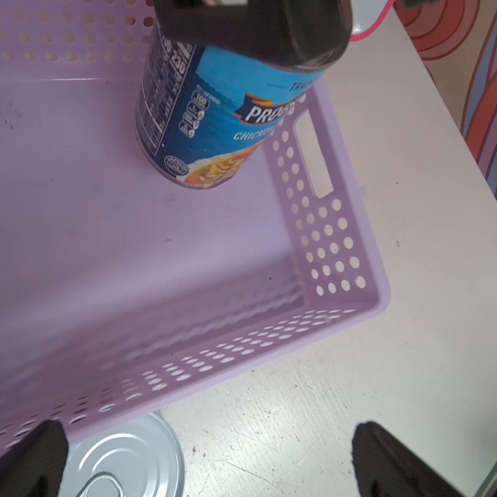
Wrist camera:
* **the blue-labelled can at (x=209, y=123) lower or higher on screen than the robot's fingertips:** higher
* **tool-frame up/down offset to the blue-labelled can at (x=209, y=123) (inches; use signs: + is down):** -3
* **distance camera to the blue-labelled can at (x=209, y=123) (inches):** 6
